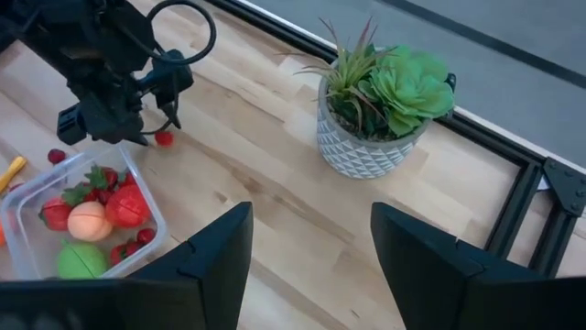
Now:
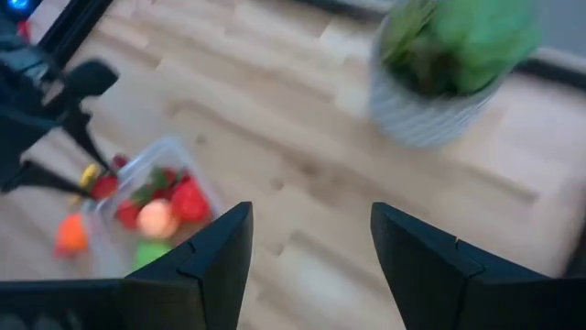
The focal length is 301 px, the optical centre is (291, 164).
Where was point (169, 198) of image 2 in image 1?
[105, 200]
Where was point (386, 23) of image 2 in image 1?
[335, 65]
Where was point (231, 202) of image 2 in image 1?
[170, 211]
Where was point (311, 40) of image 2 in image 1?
[271, 67]
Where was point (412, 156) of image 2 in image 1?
[349, 185]
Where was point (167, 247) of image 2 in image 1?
[96, 251]
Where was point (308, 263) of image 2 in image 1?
hidden
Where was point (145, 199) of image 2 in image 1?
[78, 198]
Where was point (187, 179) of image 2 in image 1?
[128, 182]
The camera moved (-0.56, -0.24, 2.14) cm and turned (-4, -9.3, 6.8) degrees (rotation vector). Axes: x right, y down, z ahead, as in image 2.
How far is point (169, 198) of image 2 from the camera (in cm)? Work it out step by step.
In image 1: (105, 200)
Lens distortion: small
With the camera's turn undone = (105, 200) rotated by (4, 9.3, -6.8) degrees = (172, 194)
Shift in y = 194 - 198 = -4 px, too small to triangulate
Depth ≈ 41.1 cm
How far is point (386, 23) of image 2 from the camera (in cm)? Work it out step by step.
In image 1: (335, 65)
Lens distortion: small
With the camera's turn undone = (335, 65) rotated by (4, 9.3, -6.8) degrees = (374, 29)
Shift in x = 374 - 386 = -12 px
Pixels from centre = 374 - 291 = 83 px
Depth = (focal length * move right - pixels from centre * move ahead) / shift = (301 * (-0.56) - 83 * 2.14) / (-12) = (-168.56 - 177.62) / (-12) = -346.18 / (-12) = 28.8 cm
